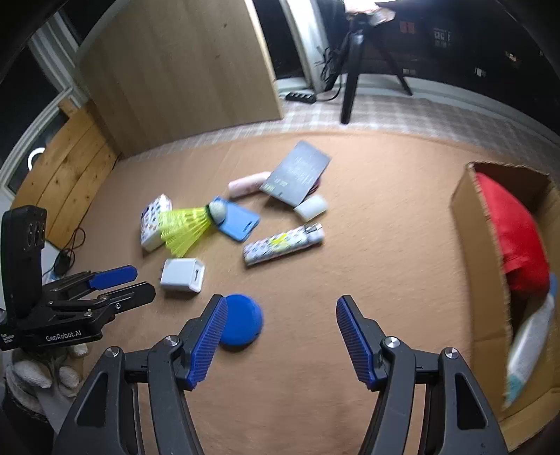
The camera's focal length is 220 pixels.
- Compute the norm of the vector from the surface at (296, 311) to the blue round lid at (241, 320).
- 5.2 centimeters
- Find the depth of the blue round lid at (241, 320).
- 18.5 centimeters
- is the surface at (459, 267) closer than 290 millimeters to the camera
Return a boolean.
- true
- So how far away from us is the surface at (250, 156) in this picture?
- 32.6 centimeters
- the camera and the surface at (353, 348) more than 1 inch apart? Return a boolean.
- true
